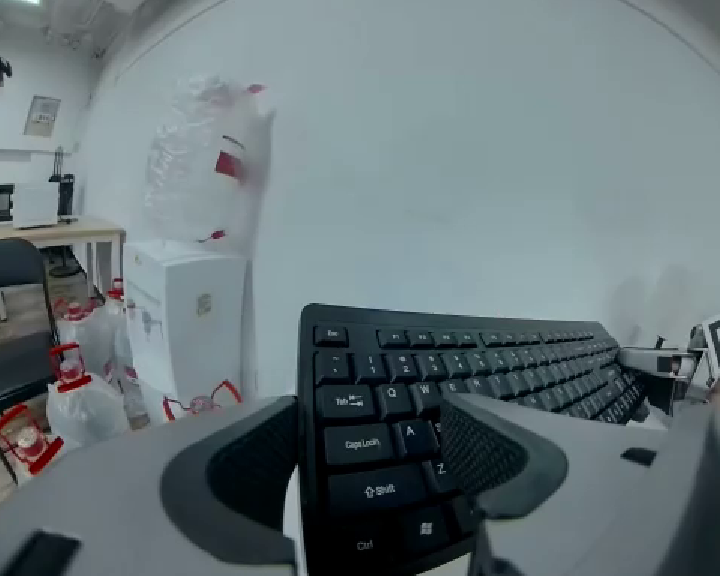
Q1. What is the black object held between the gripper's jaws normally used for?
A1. It is normally used for typing text and commands into a computer.

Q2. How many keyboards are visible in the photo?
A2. One keyboard

Q3. What distance is there between the keyboard at 411,426 and pixel 255,194?
A3. They're about 78.8 centimetres apart.

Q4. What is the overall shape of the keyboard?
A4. The keyboard is a long, flat rectangle with slightly rounded corners.

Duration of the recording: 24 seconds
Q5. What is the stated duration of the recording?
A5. 24 seconds

Q6. How far back from the lens is pixel 207,243?
A6. That's 60.9 centimetres.

